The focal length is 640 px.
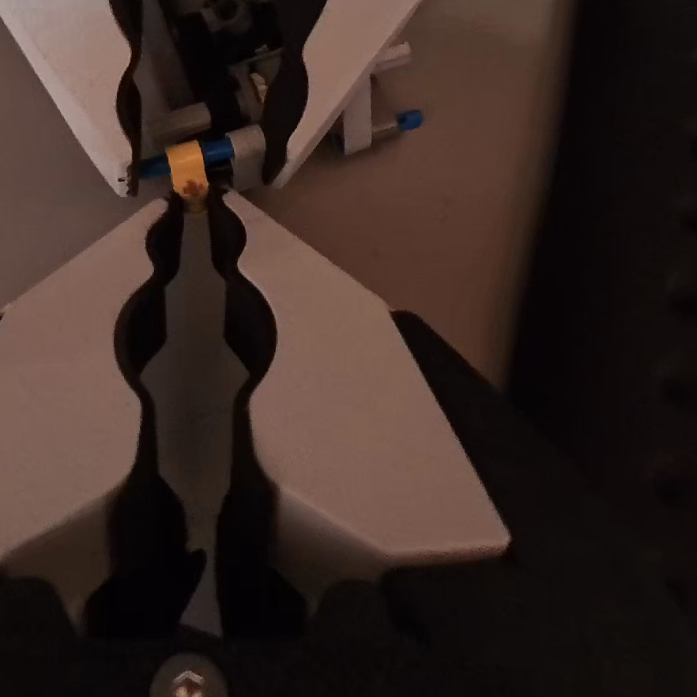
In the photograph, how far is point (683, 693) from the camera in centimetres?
6.7

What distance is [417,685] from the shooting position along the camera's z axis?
0.189 feet

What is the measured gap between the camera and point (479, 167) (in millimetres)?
187

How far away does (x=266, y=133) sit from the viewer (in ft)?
0.447

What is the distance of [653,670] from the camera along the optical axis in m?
0.067

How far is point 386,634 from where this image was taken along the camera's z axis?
0.209ft

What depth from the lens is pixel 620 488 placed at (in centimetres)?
16.3
